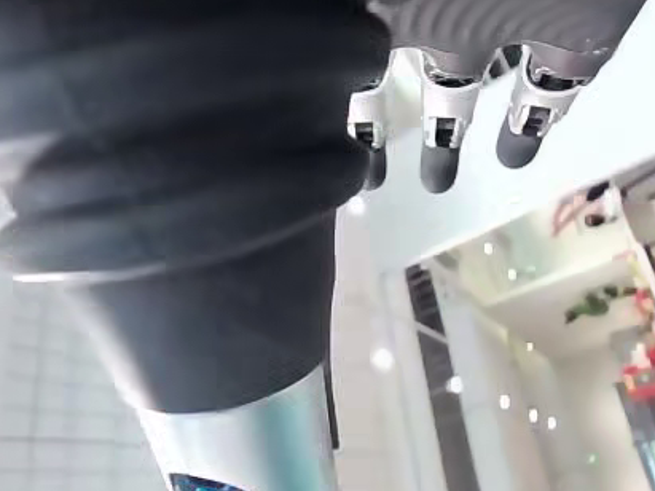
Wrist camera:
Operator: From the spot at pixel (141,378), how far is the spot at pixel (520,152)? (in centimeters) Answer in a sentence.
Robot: I'd say 18.6cm.
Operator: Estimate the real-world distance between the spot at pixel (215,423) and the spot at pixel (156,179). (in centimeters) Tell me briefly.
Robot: roughly 3.5cm
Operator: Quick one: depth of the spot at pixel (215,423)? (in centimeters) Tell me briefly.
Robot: Around 6.9cm.
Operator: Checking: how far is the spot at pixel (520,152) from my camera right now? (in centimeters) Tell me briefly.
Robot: Depth: 20.6cm.
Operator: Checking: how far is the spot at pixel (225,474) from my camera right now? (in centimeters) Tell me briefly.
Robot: 6.8cm.
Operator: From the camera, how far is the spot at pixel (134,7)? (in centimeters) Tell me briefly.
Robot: 5.0cm or so.
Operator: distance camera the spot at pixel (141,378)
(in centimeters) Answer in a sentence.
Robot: It's about 6.6cm away.
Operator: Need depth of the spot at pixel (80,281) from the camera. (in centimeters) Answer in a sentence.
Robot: The camera is 6.3cm from the spot at pixel (80,281).
